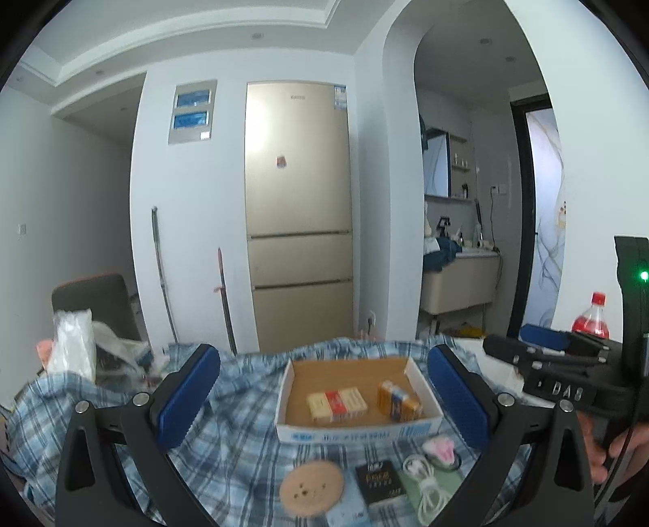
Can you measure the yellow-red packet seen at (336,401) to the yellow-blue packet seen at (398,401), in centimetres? Roughly 10.2 cm in a straight line.
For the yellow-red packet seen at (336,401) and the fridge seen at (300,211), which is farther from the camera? The more distant is the fridge.
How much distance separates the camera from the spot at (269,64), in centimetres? Looks like 134.7 cm.
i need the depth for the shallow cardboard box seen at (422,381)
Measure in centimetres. Estimated at 38.2 cm.
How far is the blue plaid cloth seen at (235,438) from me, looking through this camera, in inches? Somewhere near 11.6 in.
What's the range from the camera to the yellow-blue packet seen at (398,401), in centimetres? Roughly 32.4 cm from the viewpoint.
